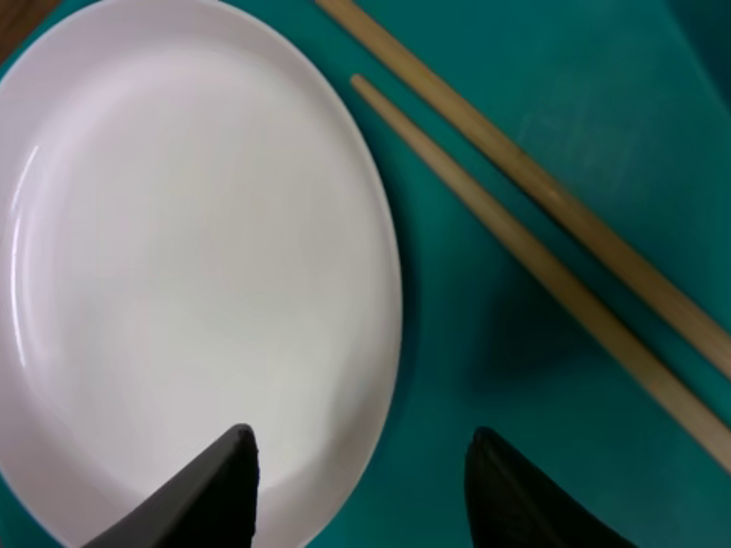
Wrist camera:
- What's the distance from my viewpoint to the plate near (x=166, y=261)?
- Looks like 7 in.
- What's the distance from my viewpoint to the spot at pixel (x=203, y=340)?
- Looks like 7 in.
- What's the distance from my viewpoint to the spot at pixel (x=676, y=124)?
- Looks like 5 in.
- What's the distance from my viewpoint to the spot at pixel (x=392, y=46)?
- Looks like 6 in.
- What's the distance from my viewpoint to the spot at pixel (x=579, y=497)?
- Looks like 5 in.
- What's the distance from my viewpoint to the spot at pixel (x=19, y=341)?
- Looks like 8 in.
